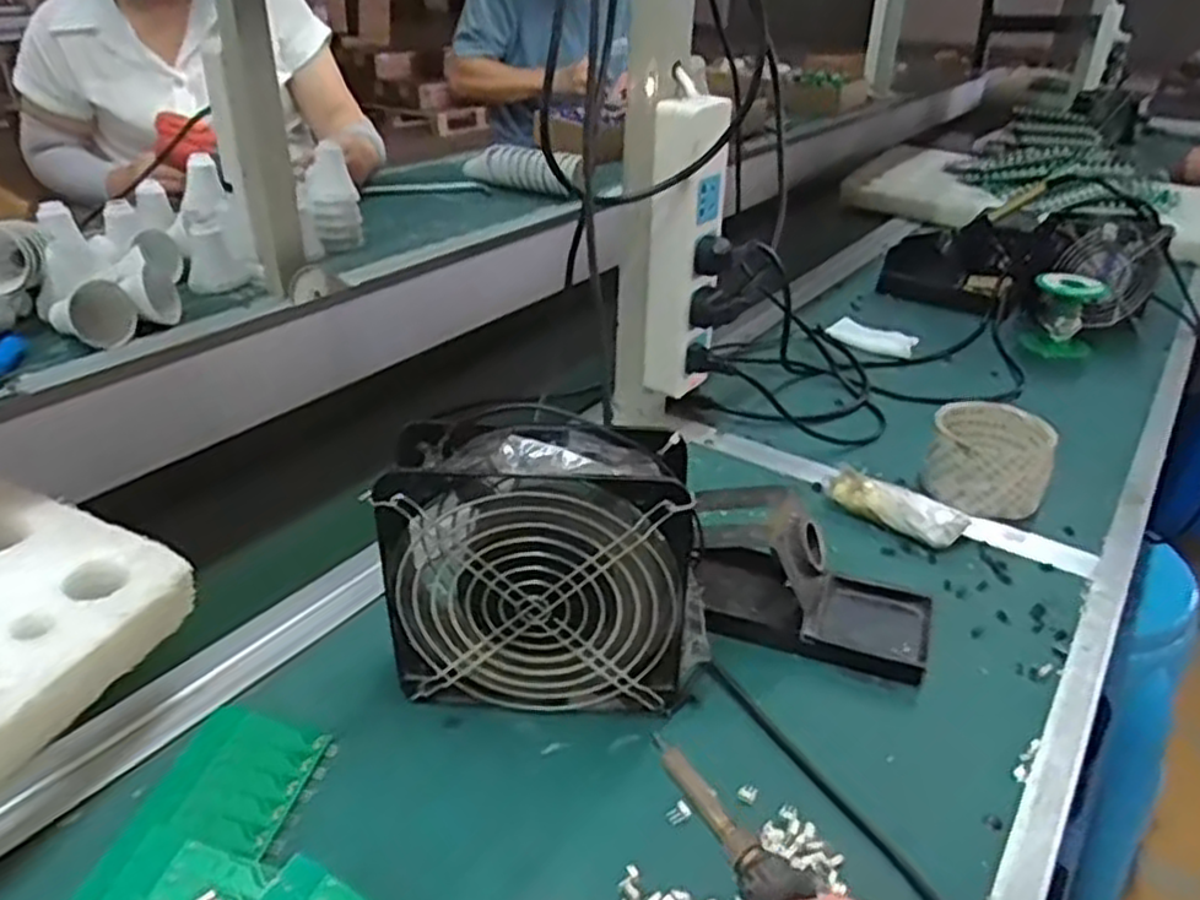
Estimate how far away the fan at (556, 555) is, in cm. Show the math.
Edge pixels: (378, 546), (698, 546)
Real size ≈ 16.5 cm
Size in pixels = 698 - 378 = 320 px
Focal length ≈ 860 px
Distance = focal length × real size / size in pixels = 860 × 16.5 / 320 = 44.3 cm
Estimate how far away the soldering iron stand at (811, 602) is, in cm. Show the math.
Edge pixels: (701, 546), (932, 610)
Real size ≈ 14.3 cm
Size in pixels = √((932 - 701)² + (610 - 546)²) = 240 px
Distance = focal length × real size / size in pixels = 860 × 14.3 / 240 = 51.2 cm
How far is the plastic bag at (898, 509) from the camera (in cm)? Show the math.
Edge pixels: (829, 480), (962, 536)
Real size ≈ 10.3 cm
Size in pixels = √((962 - 829)² + (536 - 480)²) = 144 px
Distance = focal length × real size / size in pixels = 860 × 10.3 / 144 = 61.5 cm
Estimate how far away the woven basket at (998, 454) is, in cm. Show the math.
Edge pixels: (929, 448), (1052, 476)
Real size ≈ 9.4 cm
Size in pixels = √((1052 - 929)² + (476 - 448)²) = 126 px
Distance = focal length × real size / size in pixels = 860 × 9.4 / 126 = 64.2 cm
